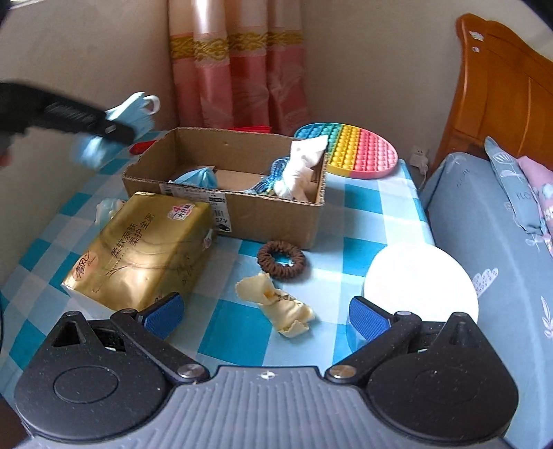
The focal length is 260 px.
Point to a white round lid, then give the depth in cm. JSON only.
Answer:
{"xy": [420, 283], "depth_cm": 16.4}

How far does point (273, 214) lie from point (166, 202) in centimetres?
10.6

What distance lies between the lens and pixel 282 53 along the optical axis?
0.623 metres

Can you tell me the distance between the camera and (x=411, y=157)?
3.409 feet

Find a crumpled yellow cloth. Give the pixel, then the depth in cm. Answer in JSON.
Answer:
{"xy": [277, 304], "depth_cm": 20.4}

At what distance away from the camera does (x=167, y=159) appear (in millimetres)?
344

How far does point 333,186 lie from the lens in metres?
0.365

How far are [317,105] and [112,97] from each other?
2.829 feet

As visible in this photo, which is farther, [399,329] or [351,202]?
[351,202]

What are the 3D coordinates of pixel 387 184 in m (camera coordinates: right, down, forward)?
(0.191, -0.085, 0.376)

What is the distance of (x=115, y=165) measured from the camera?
416mm

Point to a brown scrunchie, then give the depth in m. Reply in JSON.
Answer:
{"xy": [282, 259], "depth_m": 0.266}

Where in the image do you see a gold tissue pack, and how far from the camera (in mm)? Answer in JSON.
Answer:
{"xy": [145, 252], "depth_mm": 192}

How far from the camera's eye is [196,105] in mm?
585

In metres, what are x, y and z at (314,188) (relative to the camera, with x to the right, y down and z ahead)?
(0.055, -0.060, 0.305)

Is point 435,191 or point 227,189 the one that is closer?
point 227,189

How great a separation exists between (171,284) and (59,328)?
0.129 metres

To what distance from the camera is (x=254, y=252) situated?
0.902 ft

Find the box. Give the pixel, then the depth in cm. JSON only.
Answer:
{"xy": [263, 214], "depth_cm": 25.0}

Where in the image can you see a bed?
(491, 242)

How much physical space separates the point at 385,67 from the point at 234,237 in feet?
3.287

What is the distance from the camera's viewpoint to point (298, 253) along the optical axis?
0.256 meters
